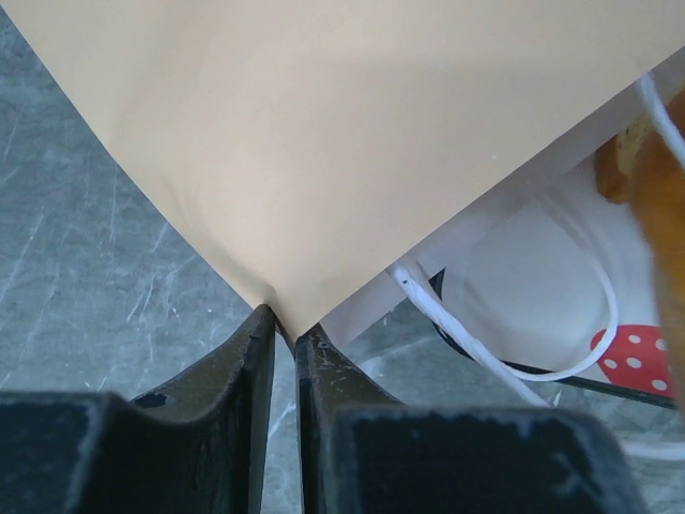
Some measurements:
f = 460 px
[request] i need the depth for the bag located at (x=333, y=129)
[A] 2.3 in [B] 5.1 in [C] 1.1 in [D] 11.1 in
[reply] B
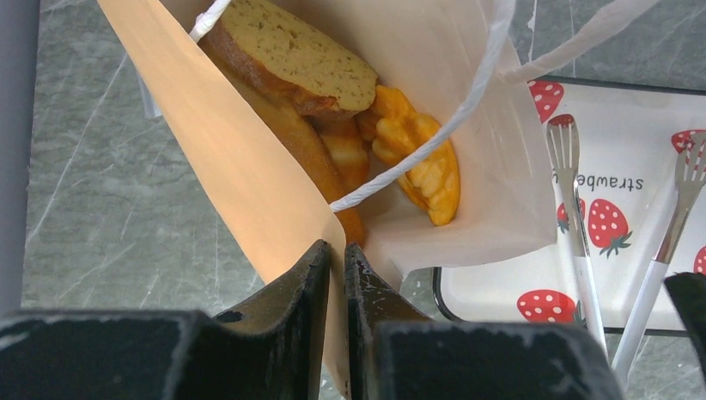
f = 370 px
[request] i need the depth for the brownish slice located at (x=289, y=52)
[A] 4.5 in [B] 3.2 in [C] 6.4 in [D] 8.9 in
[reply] D
